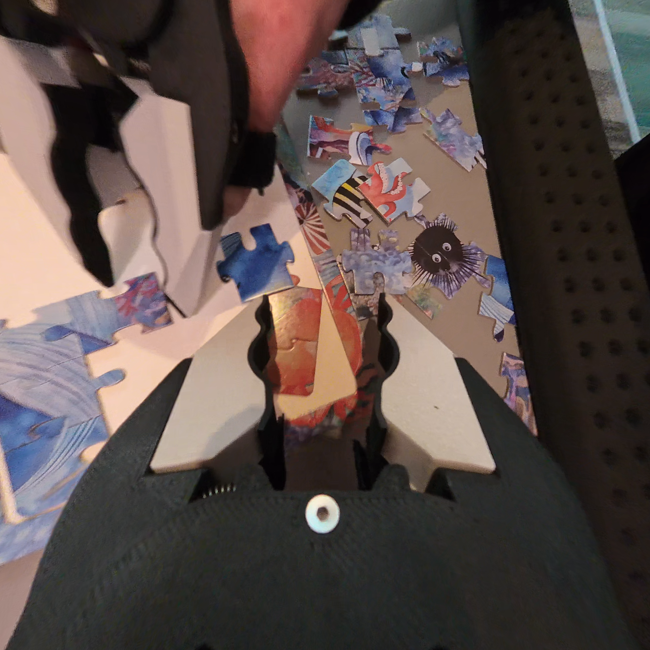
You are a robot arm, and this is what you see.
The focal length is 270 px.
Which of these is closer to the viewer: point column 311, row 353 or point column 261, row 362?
Point column 261, row 362
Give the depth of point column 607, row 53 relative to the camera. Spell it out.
One hundred forty-two centimetres
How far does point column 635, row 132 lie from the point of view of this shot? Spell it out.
One hundred thirty centimetres
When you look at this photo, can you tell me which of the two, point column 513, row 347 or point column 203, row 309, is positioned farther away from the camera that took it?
Point column 513, row 347
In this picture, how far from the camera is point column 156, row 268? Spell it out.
Sixteen centimetres
